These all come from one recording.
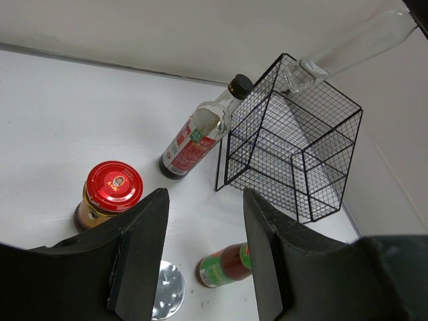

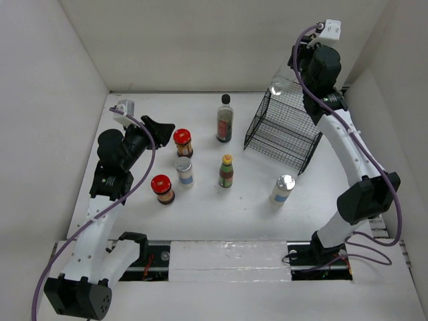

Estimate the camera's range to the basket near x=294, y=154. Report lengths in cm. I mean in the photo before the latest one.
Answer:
79.6
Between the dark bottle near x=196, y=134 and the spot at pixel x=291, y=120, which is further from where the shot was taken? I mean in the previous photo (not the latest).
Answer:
spot at pixel x=291, y=120
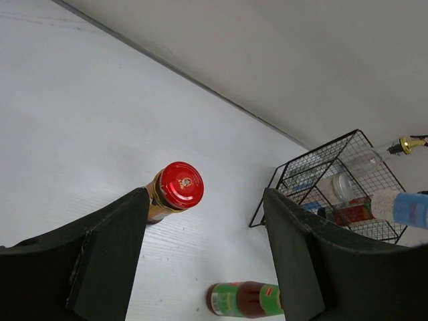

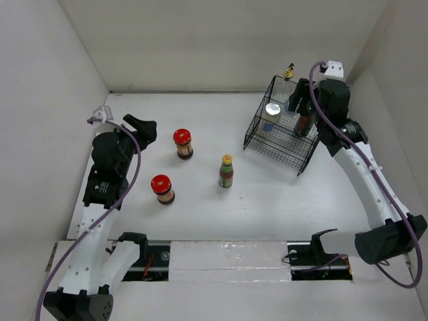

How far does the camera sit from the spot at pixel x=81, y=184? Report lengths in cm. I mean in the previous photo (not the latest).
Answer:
39.9
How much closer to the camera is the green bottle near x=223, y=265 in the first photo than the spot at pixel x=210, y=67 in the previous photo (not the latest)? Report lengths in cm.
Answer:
25.5
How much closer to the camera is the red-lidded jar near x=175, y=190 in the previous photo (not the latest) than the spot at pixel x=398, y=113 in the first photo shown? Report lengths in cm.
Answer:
39.8
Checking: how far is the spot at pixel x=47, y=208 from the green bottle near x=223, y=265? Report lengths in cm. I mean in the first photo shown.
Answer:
27.0
